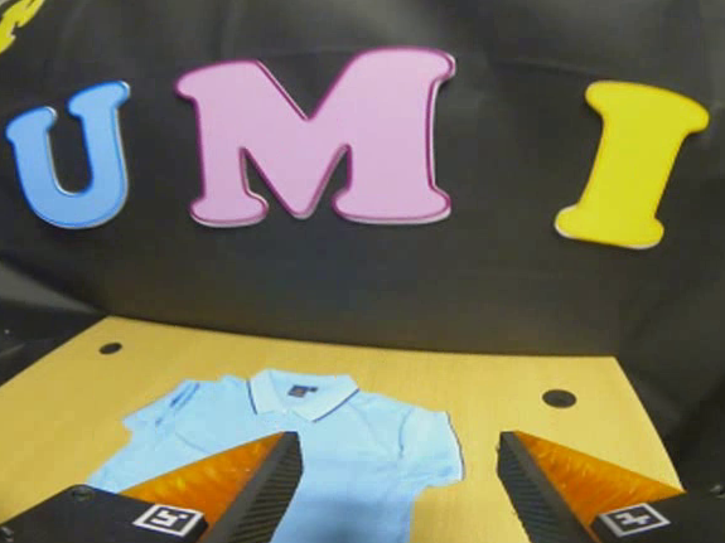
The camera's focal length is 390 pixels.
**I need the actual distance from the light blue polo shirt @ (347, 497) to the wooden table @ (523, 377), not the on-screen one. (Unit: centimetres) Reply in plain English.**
41.0 centimeters

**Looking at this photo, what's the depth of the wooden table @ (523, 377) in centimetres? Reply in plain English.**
62.9 centimeters from the camera.

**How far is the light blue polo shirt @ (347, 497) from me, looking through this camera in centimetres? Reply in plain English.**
It's roughly 38.7 centimeters from the lens.

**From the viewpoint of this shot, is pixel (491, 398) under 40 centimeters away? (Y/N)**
N

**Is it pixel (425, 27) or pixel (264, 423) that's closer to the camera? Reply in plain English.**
It looks like pixel (425, 27) is nearer.

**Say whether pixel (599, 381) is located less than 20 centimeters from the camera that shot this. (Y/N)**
N

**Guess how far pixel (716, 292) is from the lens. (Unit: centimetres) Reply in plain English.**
Approximately 47.1 centimeters.

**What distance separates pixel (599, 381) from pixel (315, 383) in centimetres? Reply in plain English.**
About 53.1 centimeters.

